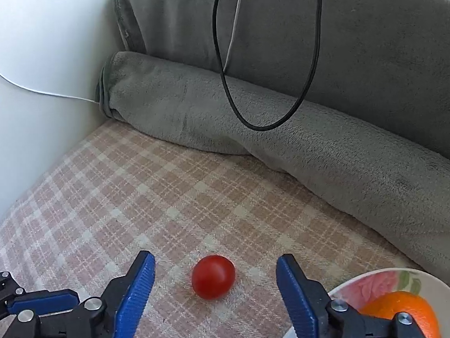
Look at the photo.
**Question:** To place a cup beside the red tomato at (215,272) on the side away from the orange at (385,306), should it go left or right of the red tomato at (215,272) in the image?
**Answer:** left

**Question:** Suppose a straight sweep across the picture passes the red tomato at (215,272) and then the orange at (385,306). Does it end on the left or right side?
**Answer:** right

